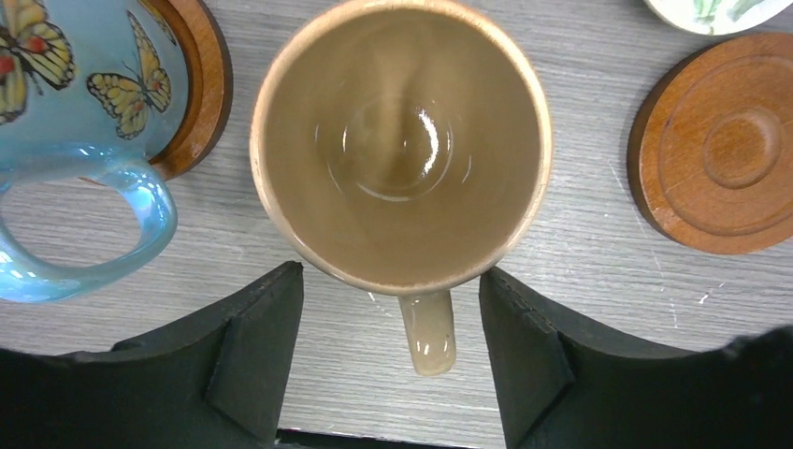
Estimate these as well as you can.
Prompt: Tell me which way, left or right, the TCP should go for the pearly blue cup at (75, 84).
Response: left

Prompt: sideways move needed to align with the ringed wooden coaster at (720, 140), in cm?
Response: right by 16.7 cm

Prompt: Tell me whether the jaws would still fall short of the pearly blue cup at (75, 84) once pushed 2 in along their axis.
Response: no

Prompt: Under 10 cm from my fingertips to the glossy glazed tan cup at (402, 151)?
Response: yes

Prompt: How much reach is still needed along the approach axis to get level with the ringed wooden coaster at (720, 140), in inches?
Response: approximately 3.2 in

